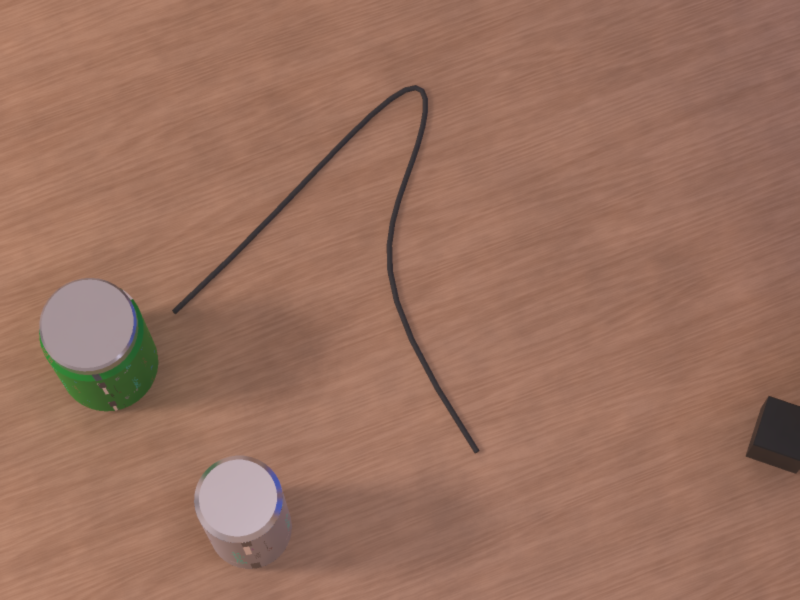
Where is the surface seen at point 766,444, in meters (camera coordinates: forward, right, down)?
(1.651, 0.287, 0.113)

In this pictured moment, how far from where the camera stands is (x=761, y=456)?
167.4 centimetres

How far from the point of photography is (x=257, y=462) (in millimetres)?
1571

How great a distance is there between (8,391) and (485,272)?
0.40 meters

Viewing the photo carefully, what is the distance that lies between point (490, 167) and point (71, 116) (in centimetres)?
35.7

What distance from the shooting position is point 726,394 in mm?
1707

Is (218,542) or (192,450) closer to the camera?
(218,542)

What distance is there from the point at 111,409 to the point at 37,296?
0.393 feet

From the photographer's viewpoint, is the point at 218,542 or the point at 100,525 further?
the point at 100,525

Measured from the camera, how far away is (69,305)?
5.278 ft

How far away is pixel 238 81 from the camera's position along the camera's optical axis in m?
1.79

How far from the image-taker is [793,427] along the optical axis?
1.66 meters

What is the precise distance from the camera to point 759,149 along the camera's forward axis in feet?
5.80

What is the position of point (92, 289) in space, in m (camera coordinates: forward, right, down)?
(1.612, -0.235, -0.008)

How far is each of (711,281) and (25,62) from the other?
2.000 feet

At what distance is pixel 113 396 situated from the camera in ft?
5.45

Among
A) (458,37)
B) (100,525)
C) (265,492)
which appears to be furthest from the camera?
(458,37)
